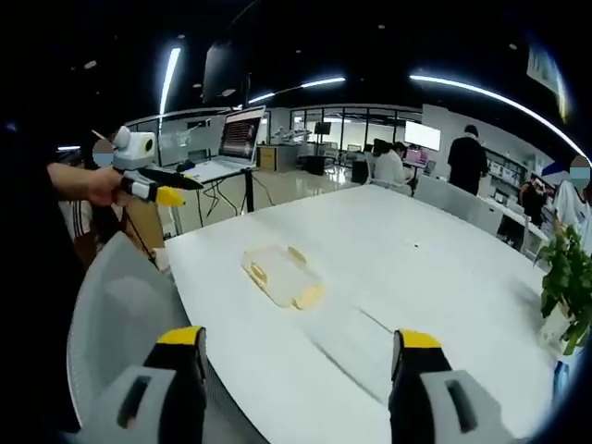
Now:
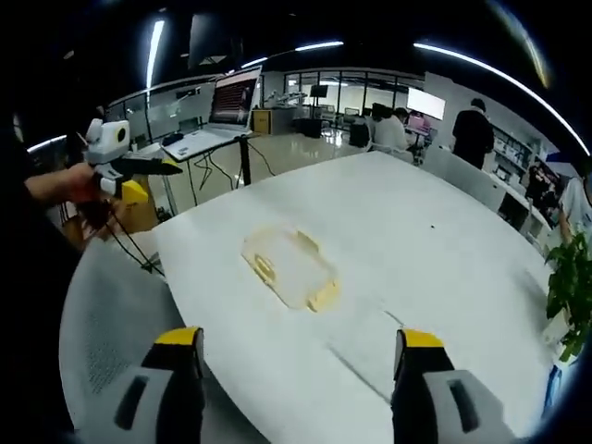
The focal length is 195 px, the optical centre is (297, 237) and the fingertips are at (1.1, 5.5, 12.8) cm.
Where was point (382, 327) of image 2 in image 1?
[361, 325]
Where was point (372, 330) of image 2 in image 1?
[353, 326]
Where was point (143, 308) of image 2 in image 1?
[151, 308]
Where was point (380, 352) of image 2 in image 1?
[358, 345]
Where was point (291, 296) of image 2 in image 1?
[280, 297]
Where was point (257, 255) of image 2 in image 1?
[253, 263]
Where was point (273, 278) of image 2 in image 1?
[265, 282]
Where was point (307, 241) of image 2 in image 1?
[296, 255]
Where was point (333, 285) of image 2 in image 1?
[317, 289]
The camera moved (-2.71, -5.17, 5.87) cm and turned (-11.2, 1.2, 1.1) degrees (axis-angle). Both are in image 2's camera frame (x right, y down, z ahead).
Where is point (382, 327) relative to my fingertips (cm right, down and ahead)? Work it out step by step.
Match in image 1: (361, 325)
Lens distortion: too large to triangulate
Depth ≈ 25.3 cm
Right of the camera ≈ 13.0 cm
Down from the camera ≈ 13.8 cm
From the fingertips = (right, down, depth) − fingertips = (13.0, 13.8, 25.3) − (1.1, 5.5, 12.8) = (11.9, 8.3, 12.5) cm
Between the fingers? no
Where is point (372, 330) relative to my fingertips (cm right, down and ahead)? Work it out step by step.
Match in image 1: (353, 326)
Lens distortion: too large to triangulate
Depth ≈ 25.1 cm
Right of the camera ≈ 11.2 cm
Down from the camera ≈ 13.9 cm
From the fingertips = (right, down, depth) − fingertips = (11.2, 13.9, 25.1) − (1.1, 5.5, 12.8) = (10.1, 8.4, 12.3) cm
Between the fingers? no
